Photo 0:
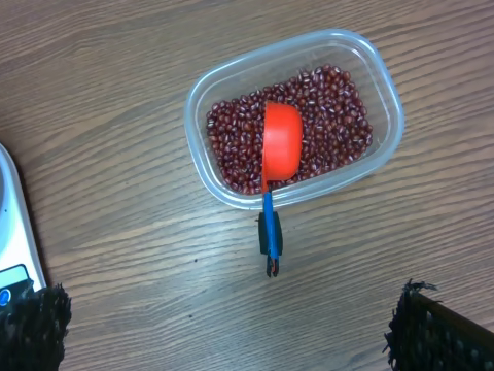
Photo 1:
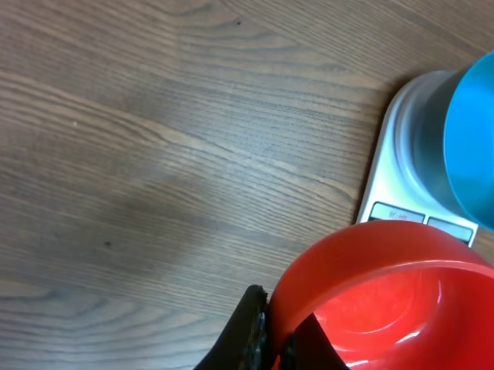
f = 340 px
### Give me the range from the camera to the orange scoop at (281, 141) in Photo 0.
The orange scoop at (281, 141) in Photo 0 has a depth from the camera of 25.0 cm.

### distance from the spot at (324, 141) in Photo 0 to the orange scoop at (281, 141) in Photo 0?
The segment joining the spot at (324, 141) in Photo 0 and the orange scoop at (281, 141) in Photo 0 has a length of 6.3 cm.

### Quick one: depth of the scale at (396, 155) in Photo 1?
The estimated depth of the scale at (396, 155) in Photo 1 from the camera is 33.3 cm.

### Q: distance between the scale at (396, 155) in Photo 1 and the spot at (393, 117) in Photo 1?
Measured in 3D, the distance from the scale at (396, 155) in Photo 1 to the spot at (393, 117) in Photo 1 is 3.9 cm.

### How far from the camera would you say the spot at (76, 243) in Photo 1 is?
The distance between the lens and the spot at (76, 243) in Photo 1 is 29.8 cm.

